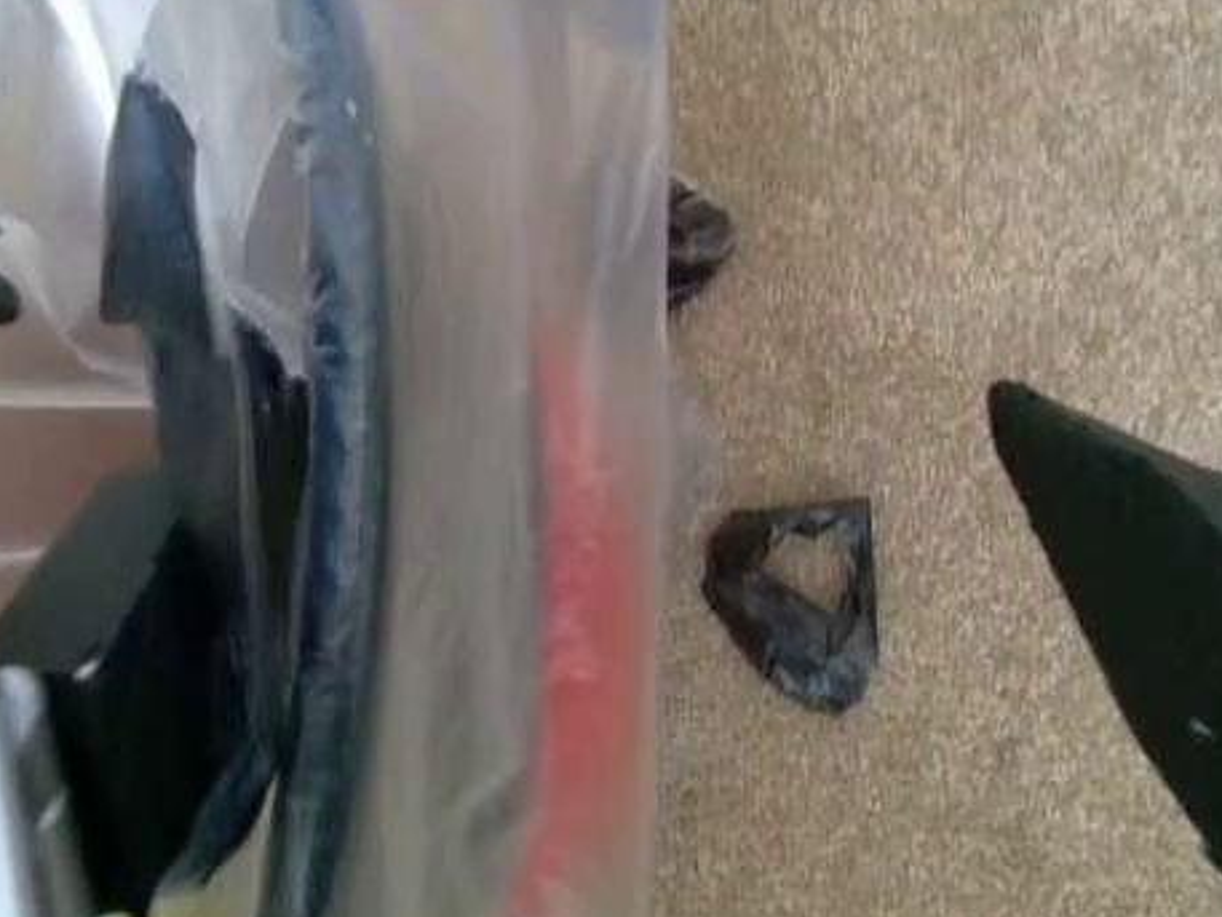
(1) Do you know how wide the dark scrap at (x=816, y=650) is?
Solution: Maybe 0.057 m.
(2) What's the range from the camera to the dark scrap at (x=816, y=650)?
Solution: I'd estimate 0.316 m.
